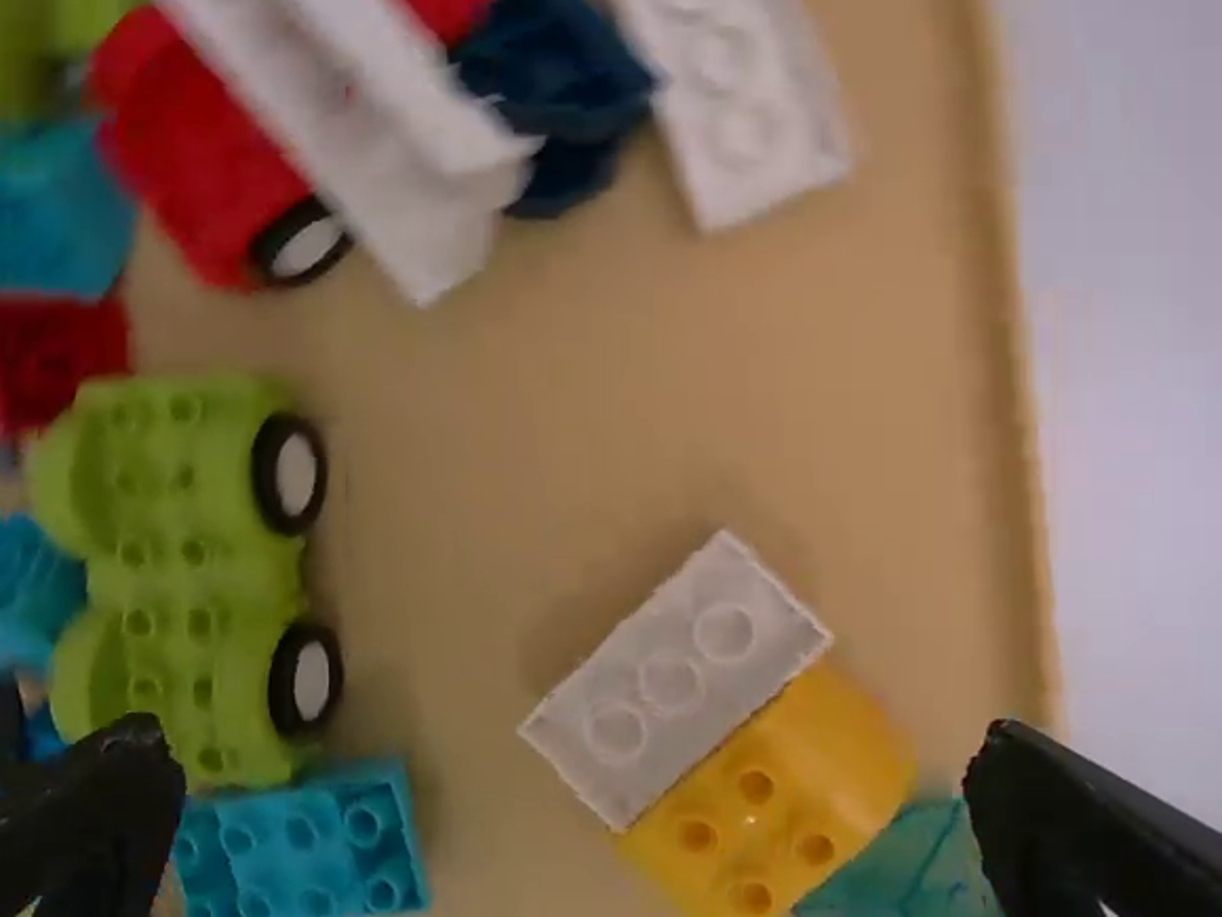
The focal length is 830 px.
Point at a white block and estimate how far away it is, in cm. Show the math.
Position in the image: (713, 646)
Edges: (570, 784), (778, 584)
Apparent size = √((778 - 570)² + (784 - 584)²) = 289 px
Physical size ≈ 6.4 cm
Distance = focal length · physical size / apparent size = 830 · 6.4 / 289 = 18.4 cm
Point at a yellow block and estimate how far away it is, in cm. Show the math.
Position in the image: (803, 785)
Edges: (676, 900), (884, 712)
Apparent size = √((884 - 676)² + (900 - 712)²) = 280 px
Physical size ≈ 5.9 cm
Distance = focal length · physical size / apparent size = 830 · 5.9 / 280 = 17.5 cm
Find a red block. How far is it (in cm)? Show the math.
Position in the image: (22, 353)
Edges: (30, 298), (40, 426)
Apparent size = √((40 - 30)² + (426 - 298)²) = 128 px
Physical size ≈ 3.1 cm
Distance = focal length · physical size / apparent size = 830 · 3.1 / 128 = 20.1 cm
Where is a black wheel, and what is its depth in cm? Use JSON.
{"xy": [306, 241], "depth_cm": 18.3}
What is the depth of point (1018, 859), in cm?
8.5
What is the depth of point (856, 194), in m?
0.172
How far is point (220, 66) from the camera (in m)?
0.169
